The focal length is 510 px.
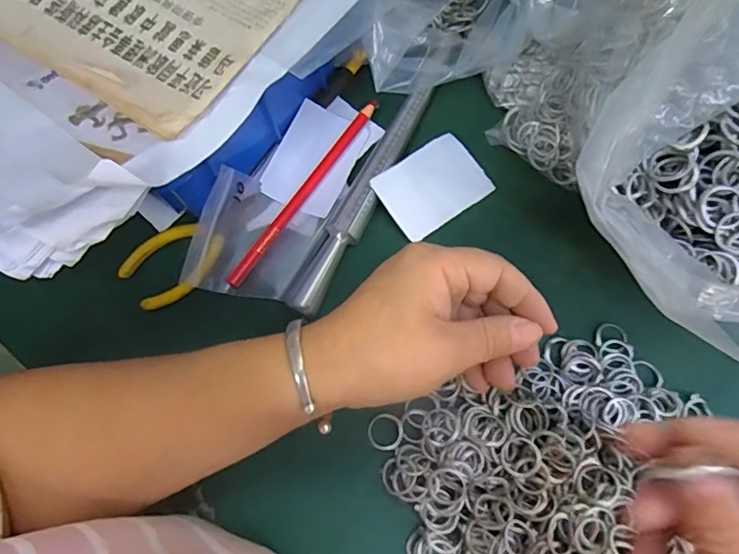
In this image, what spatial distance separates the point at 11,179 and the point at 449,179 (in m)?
0.257

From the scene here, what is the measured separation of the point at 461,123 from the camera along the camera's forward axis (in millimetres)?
372

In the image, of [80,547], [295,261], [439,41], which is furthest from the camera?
[439,41]

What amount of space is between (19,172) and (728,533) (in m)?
0.333

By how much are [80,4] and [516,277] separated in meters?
0.286

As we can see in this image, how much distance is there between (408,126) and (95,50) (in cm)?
19.8

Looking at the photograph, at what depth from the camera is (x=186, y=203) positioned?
1.175ft

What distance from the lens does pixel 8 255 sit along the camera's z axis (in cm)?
24.1

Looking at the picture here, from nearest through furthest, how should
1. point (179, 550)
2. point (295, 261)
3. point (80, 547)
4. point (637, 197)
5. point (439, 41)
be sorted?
point (80, 547), point (179, 550), point (637, 197), point (295, 261), point (439, 41)

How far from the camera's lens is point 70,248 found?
0.252 metres

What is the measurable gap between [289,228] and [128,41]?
0.144m

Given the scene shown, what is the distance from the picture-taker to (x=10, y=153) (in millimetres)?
265

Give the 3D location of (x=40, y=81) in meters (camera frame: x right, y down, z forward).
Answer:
(-0.180, -0.107, 0.278)

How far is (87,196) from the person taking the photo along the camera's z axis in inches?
9.88

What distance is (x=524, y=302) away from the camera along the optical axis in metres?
0.247

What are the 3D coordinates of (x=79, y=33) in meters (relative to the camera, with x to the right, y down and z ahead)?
(-0.162, -0.136, 0.285)

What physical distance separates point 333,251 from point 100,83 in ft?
0.532

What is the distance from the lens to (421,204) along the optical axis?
0.351 meters

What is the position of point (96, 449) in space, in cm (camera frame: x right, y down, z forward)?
(-12.5, 7.9, 23.3)

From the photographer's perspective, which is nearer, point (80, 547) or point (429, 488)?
point (80, 547)

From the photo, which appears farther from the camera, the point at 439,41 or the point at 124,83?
the point at 439,41

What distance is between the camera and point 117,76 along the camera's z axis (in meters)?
0.273

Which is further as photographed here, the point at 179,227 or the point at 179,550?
the point at 179,227
